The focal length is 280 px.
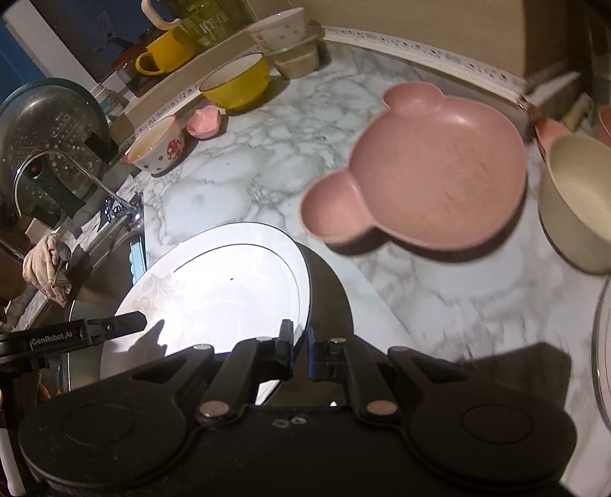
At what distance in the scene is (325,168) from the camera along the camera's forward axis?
29.2 cm

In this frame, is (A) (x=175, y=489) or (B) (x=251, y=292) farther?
(B) (x=251, y=292)

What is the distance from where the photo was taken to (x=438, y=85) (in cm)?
26.0

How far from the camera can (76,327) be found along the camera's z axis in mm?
141

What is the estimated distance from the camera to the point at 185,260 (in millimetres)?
228

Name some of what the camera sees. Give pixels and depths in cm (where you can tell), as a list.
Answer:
- beige bowl (576,198)
- yellow mug (164,51): 38.1 cm
- colander (46,129)
- pink bear-shaped dish (431,179): 23.2 cm

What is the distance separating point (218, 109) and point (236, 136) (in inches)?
4.92

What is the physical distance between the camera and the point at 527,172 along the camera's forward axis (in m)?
0.20

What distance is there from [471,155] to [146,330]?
33.5cm

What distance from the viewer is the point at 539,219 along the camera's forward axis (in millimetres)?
175

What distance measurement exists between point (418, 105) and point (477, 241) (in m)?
0.19

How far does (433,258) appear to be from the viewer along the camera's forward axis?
0.661 ft

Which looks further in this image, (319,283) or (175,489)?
(319,283)

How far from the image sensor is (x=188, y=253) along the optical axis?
228mm

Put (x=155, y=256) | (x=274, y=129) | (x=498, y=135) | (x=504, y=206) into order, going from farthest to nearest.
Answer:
1. (x=274, y=129)
2. (x=155, y=256)
3. (x=498, y=135)
4. (x=504, y=206)

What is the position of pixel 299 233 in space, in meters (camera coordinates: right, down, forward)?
(-0.001, -0.025, 0.262)

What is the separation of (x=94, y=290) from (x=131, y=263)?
0.404 ft

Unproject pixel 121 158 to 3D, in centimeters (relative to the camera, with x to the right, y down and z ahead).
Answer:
(-36.6, -20.8, 47.1)
